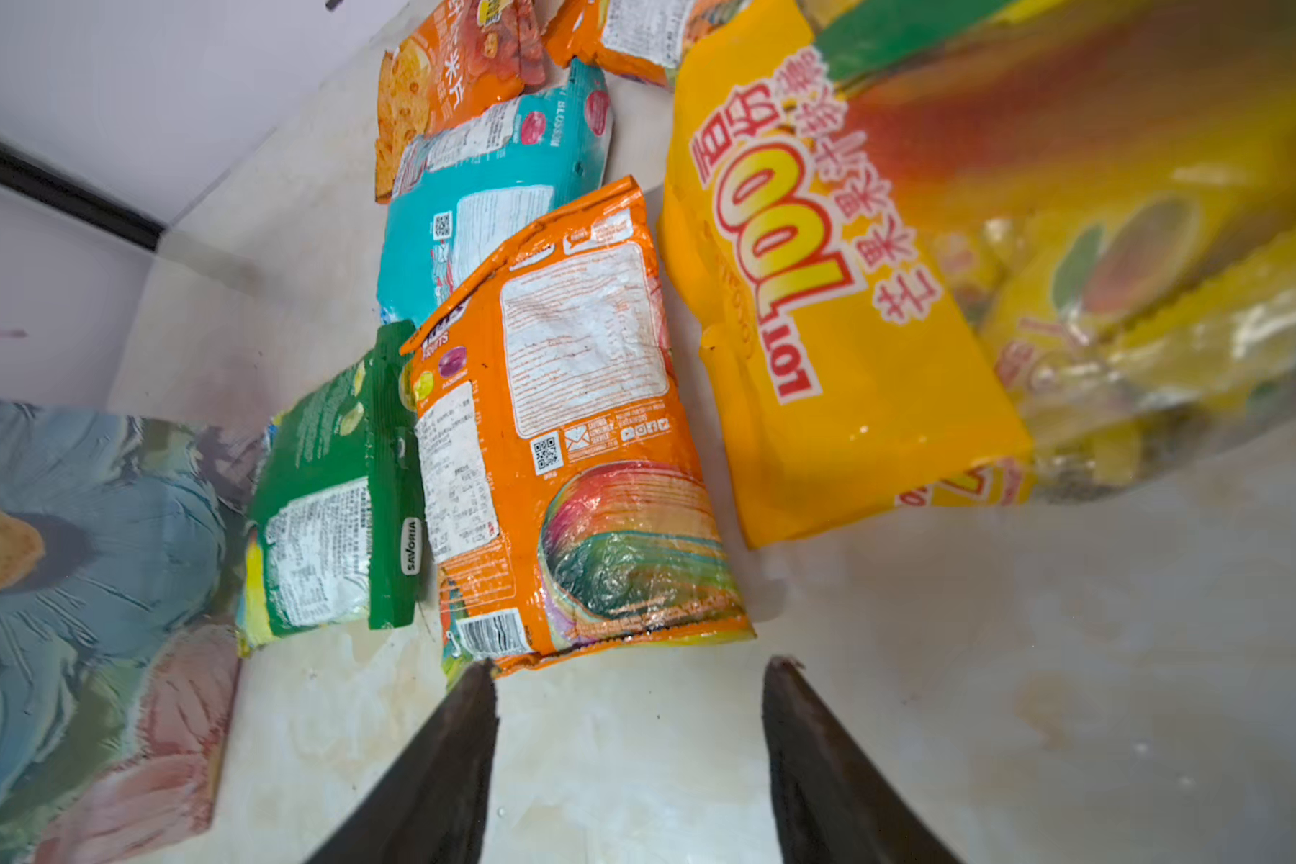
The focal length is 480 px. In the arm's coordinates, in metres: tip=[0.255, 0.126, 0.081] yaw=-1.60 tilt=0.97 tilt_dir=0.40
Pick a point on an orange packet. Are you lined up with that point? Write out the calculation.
Orange packet: pixel (576, 547)
Where the gripper would land if lowered straight down: (737, 660)
Offset right in the image ~ -0.041 m
Offset up in the image ~ 0.032 m
Image right, in the arm's axes = (cos(yaw), sin(yaw)) = (cos(-1.60), sin(-1.60)) = (-0.029, -1.000)
Image up, in the arm's axes = (-sin(yaw), cos(yaw)) = (1.000, -0.029)
Move = offset right * image right + offset up * image up = -0.041 * (-0.029, -1.000) + 0.032 * (1.000, -0.029) = (0.033, 0.040) m
Target = tip + move = (0.255, 0.126) + (0.033, 0.040) = (0.288, 0.166) m
Distance to move = sqrt(0.033**2 + 0.040**2) = 0.052 m
Lined up (within 0.02 m)? 0.052 >= 0.02, so no
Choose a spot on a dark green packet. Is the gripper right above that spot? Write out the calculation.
Dark green packet: pixel (340, 499)
Where the gripper would land if lowered straight down: (737, 660)
Offset right in the image ~ -0.172 m
Offset up in the image ~ 0.061 m
Image right, in the arm's axes = (cos(yaw), sin(yaw)) = (cos(-1.60), sin(-1.60)) = (-0.029, -1.000)
Image up, in the arm's axes = (-sin(yaw), cos(yaw)) = (1.000, -0.029)
Move = offset right * image right + offset up * image up = -0.172 * (-0.029, -1.000) + 0.061 * (1.000, -0.029) = (0.066, 0.170) m
Target = tip + move = (0.255, 0.126) + (0.066, 0.170) = (0.321, 0.296) m
Distance to move = sqrt(0.066**2 + 0.170**2) = 0.182 m
Lined up (within 0.02 m)? 0.182 >= 0.02, so no
